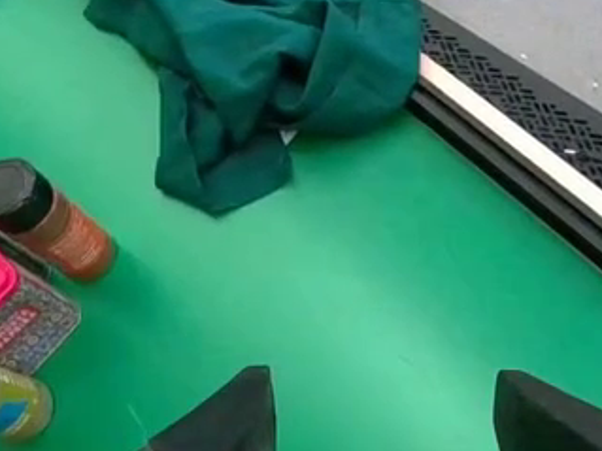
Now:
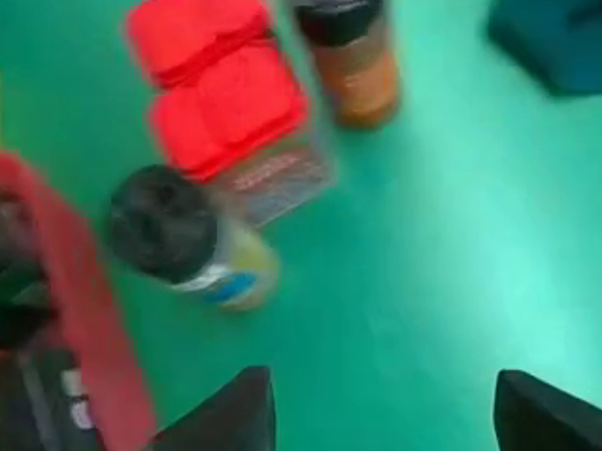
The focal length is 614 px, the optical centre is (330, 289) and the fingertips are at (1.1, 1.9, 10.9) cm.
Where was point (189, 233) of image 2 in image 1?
out of view
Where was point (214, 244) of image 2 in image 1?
out of view
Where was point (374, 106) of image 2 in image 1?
[89, 261]
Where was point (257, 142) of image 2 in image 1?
out of view
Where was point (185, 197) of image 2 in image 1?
out of view
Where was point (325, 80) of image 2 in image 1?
[40, 254]
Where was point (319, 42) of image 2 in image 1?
[18, 230]
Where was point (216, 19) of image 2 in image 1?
out of view
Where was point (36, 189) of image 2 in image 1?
out of view
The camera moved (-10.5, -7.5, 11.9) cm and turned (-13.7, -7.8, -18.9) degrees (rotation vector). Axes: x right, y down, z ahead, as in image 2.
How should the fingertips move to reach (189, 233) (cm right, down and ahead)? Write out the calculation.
In image 1: out of view, so can't triangulate
Estimated depth ≈ 23.6 cm
Right of the camera = (x - centre x) * depth / focal length = (189 - 330) * 23.6 / 614 = -5.4 cm
Down from the camera = (y - centre y) * depth / focal length = (233 - 289) * 23.6 / 614 = -2.2 cm
From the fingertips = (right, down, depth) - fingertips = (-5.4, -2.2, 23.6) - (1.1, 1.9, 10.9) = (-6.5, -4.1, 12.7) cm
Between the fingers? no
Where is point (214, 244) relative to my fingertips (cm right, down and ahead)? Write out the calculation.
In image 1: out of view, so can't triangulate
Estimated depth ≈ 24.9 cm
Right of the camera = (x - centre x) * depth / focal length = (214 - 330) * 24.9 / 614 = -4.7 cm
Down from the camera = (y - centre y) * depth / focal length = (244 - 289) * 24.9 / 614 = -1.8 cm
From the fingertips = (right, down, depth) - fingertips = (-4.7, -1.8, 24.9) - (1.1, 1.9, 10.9) = (-5.8, -3.7, 14.0) cm
Between the fingers? no
